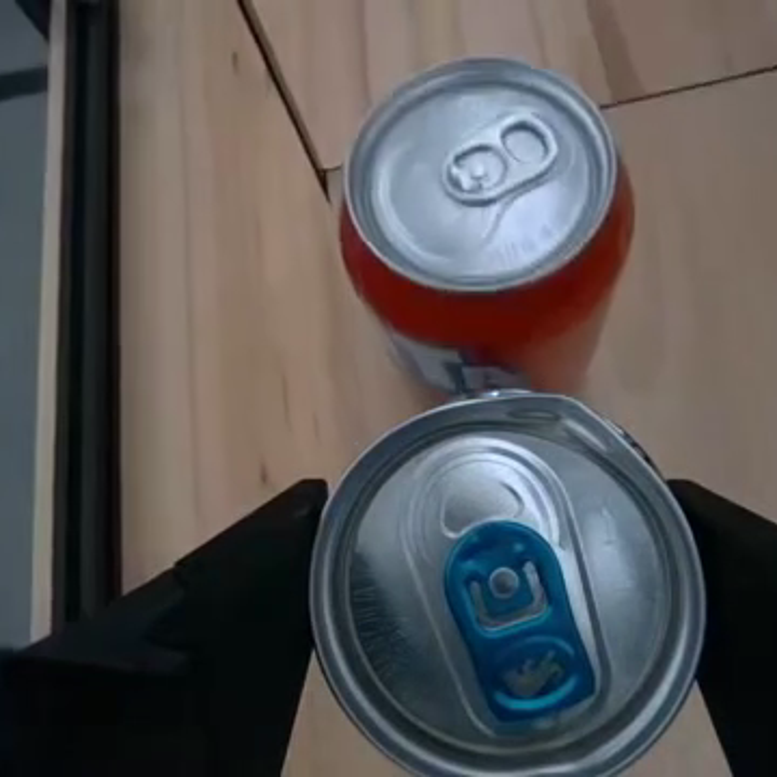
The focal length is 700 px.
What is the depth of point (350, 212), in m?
0.136
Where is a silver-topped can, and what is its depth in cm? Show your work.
Pixel: (510, 594)
Endpoints: (311, 583), (700, 583)
Span in pixels = 700 - 311 = 389 px
Actual span ~ 4.8 cm
Distance from the camera = focal length * actual span / span in pixels = 700 * 4.8 / 389 = 8.6 cm
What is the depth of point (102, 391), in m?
0.307
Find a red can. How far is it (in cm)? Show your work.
Pixel: (486, 203)
Endpoints: (342, 225), (631, 225)
Span in pixels = 631 - 342 = 289 px
Actual span ~ 5.7 cm
Distance from the camera = focal length * actual span / span in pixels = 700 * 5.7 / 289 = 13.8 cm
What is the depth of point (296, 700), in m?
0.089
